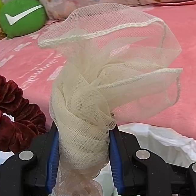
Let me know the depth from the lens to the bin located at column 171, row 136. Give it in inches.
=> Maybe 13.7 in.
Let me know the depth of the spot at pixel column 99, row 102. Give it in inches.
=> Maybe 3.6 in.
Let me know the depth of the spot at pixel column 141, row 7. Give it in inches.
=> Maybe 34.6 in.
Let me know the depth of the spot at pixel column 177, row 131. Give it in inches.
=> Maybe 13.9 in.
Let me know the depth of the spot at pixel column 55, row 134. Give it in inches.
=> Maybe 3.8 in.
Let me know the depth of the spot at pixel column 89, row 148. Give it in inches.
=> Maybe 3.8 in.
